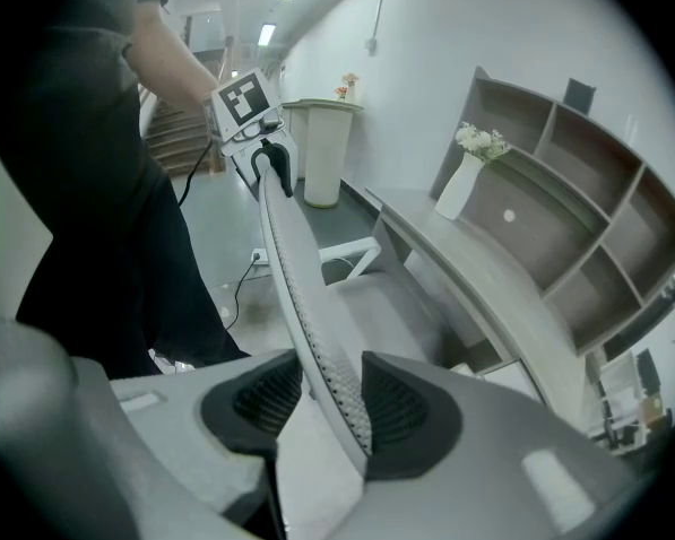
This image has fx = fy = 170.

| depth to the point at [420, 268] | 94.1 centimetres |
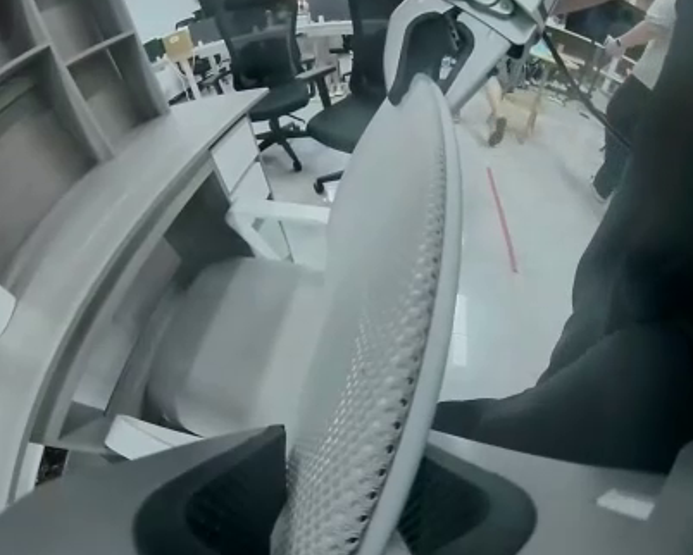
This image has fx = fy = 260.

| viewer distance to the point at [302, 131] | 186.1 centimetres |
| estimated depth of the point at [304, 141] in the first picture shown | 141.7 centimetres |
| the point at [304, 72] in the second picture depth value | 105.9 centimetres |
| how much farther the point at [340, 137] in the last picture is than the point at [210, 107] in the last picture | 42.8 centimetres |
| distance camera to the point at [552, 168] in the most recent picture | 173.2 centimetres |
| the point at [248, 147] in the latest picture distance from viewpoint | 69.8 centimetres |
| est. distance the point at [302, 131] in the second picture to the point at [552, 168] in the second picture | 196.4 centimetres |
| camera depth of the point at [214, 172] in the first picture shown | 166.6 centimetres |
